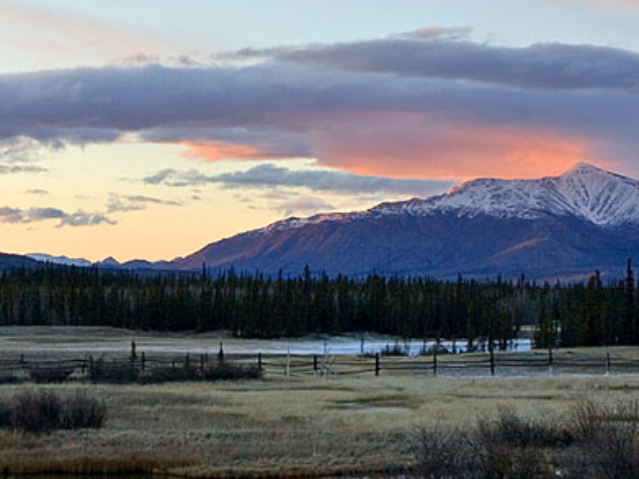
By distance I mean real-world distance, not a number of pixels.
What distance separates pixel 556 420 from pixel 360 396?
50.7ft

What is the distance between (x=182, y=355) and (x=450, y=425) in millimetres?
36804

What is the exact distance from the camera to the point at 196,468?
100ft

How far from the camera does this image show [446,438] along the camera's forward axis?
27278 millimetres

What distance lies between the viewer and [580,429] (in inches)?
1063

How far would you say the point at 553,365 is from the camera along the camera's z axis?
190 ft

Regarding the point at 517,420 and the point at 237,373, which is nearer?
the point at 517,420

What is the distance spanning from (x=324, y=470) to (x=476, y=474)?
24.8 feet

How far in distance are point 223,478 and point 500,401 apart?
12.9 metres

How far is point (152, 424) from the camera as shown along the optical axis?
3797 cm

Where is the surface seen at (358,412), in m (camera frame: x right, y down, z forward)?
(1.31, 5.88, 39.22)

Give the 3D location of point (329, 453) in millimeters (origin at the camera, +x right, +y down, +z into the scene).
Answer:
(257, 5898, 31802)

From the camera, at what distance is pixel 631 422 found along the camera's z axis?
29.2 meters

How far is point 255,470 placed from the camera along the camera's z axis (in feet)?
99.1

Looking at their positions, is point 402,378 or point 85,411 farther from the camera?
point 402,378

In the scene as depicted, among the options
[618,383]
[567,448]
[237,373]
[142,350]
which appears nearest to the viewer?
[567,448]

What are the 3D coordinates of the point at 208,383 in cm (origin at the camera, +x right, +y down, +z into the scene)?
(-492, 635, 5071)

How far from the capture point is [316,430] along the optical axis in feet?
115

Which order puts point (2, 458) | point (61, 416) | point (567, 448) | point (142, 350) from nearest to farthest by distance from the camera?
point (567, 448)
point (2, 458)
point (61, 416)
point (142, 350)

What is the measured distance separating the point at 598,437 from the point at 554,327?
2161 inches

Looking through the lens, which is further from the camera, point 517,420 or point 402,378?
point 402,378

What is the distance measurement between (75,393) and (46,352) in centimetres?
3096

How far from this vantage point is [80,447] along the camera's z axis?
33.1 meters
